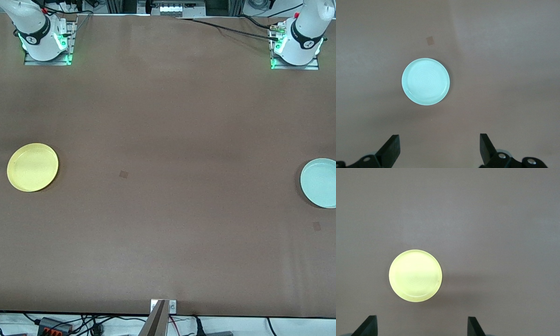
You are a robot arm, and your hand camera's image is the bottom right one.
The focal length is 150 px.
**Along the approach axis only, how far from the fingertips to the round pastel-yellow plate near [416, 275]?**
~38.8 centimeters.

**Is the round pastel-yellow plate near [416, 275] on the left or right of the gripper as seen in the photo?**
Left.

